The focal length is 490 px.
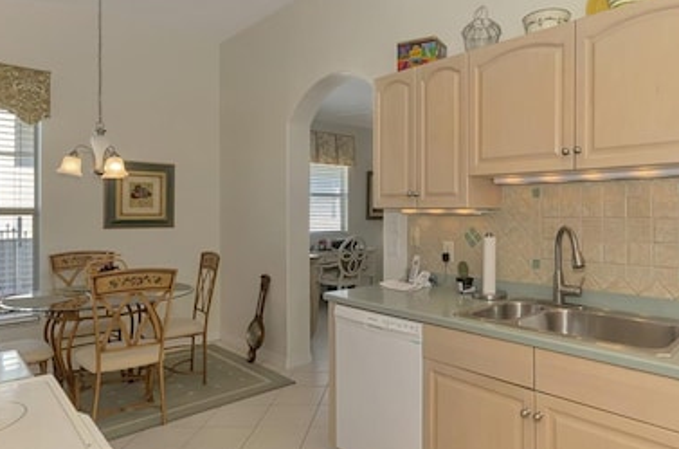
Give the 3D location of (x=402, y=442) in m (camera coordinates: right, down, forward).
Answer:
(0.30, 0.98, 2.20)

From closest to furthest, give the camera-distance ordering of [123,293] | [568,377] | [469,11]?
[568,377], [469,11], [123,293]

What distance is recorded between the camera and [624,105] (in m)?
1.61

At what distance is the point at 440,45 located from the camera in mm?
2535

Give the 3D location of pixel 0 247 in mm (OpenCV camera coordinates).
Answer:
(-2661, 185, 4373)

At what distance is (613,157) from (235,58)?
4.11m

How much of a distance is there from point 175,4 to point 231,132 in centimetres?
120

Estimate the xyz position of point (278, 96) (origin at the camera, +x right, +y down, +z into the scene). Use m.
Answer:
(-0.49, -1.11, 4.34)

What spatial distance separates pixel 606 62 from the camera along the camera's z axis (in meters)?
1.65

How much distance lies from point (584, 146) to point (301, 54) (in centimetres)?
283

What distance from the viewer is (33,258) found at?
14.6 ft

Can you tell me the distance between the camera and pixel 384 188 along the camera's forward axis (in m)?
2.67

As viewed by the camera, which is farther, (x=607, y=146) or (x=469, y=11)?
(x=469, y=11)

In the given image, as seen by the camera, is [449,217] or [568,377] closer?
[568,377]

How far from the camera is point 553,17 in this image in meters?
1.90

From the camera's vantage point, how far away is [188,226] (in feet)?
16.7

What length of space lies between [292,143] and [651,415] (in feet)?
11.1

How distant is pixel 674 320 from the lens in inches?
68.8

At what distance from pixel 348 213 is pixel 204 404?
182 inches

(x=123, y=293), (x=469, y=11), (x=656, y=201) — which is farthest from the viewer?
(x=123, y=293)

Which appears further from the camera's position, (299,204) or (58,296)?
(299,204)

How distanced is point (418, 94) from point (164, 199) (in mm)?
3246

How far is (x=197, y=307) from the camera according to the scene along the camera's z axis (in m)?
4.56
